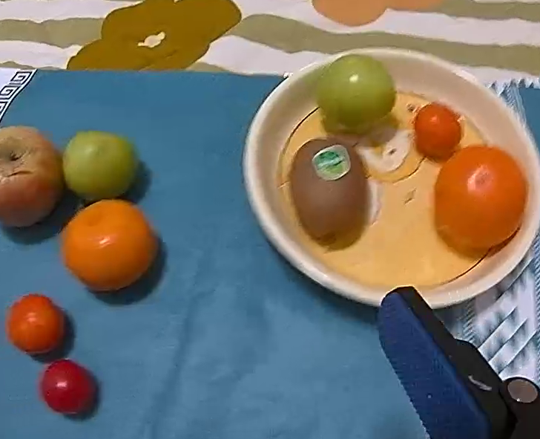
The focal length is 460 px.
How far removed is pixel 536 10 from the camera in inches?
25.49

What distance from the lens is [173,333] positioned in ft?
0.87

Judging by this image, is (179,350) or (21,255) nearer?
(179,350)

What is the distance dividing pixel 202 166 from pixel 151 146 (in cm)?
4.8

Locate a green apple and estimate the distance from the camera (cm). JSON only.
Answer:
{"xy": [356, 92], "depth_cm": 29.1}

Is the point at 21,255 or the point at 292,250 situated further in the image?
the point at 21,255

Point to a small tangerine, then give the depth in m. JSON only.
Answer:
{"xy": [438, 131], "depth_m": 0.290}

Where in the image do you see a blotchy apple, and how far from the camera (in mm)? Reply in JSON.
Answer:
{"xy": [17, 176], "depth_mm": 262}

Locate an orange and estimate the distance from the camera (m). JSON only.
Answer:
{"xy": [481, 198], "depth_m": 0.241}

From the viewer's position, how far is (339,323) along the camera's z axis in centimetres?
26.3

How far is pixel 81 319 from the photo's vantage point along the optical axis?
0.27 metres

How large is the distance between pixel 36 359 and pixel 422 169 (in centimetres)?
28.7

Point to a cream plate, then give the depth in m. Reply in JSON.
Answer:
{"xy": [262, 191], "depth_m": 0.272}

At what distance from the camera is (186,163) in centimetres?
32.9

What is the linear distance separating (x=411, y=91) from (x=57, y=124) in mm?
299

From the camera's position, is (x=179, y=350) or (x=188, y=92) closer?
(x=179, y=350)

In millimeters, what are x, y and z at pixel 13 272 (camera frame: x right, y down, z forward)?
(-180, 43, 288)

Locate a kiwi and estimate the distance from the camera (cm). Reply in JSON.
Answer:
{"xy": [330, 187], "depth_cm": 26.1}

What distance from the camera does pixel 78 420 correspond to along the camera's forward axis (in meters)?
0.24

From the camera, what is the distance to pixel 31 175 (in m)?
0.27

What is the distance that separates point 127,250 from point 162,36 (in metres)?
0.55

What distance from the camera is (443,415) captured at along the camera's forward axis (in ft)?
0.27

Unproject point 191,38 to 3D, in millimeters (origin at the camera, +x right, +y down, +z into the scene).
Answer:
(-119, -286, 677)
